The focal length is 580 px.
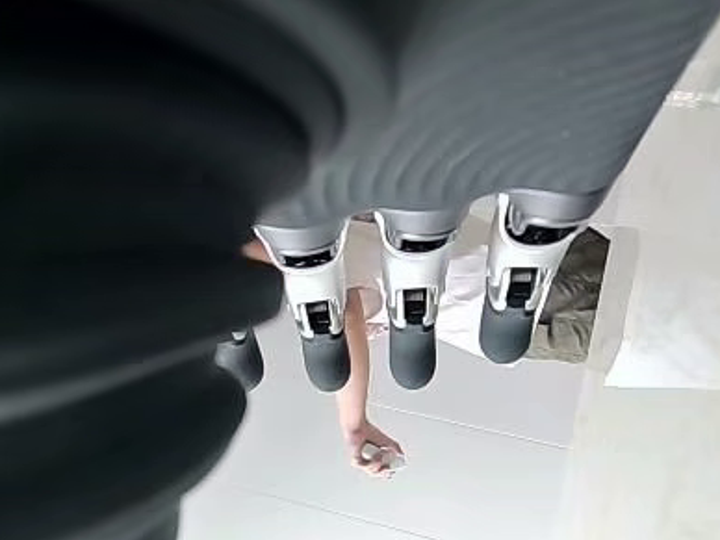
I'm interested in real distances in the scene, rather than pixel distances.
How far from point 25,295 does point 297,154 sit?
0.120 ft

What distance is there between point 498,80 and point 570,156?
0.02 metres

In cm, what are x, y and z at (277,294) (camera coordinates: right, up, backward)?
(-1.1, -0.3, -8.0)

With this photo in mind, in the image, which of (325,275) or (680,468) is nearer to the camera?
(325,275)

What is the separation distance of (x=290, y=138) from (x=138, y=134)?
0.02 meters

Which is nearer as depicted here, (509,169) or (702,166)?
(509,169)

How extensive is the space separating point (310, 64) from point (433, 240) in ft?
0.28

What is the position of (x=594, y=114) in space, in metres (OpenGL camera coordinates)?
(0.033, 0.021, -0.087)

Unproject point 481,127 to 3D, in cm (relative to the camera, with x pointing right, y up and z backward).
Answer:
(1.7, 2.0, -8.8)

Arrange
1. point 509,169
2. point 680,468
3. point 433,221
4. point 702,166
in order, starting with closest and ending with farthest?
point 509,169, point 433,221, point 680,468, point 702,166

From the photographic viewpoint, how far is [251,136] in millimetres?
66

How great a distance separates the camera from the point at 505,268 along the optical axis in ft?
0.52

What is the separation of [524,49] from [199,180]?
0.136 feet

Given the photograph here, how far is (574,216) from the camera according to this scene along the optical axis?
12.3 centimetres

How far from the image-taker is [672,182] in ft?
2.40

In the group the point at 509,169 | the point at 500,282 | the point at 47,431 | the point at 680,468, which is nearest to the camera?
the point at 47,431

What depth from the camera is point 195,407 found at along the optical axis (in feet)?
0.22

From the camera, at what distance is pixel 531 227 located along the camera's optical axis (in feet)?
0.45

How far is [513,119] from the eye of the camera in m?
0.09

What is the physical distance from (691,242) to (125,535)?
61.4 centimetres

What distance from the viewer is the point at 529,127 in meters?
0.09

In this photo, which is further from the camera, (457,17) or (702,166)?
(702,166)

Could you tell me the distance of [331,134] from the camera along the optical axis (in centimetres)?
8.0
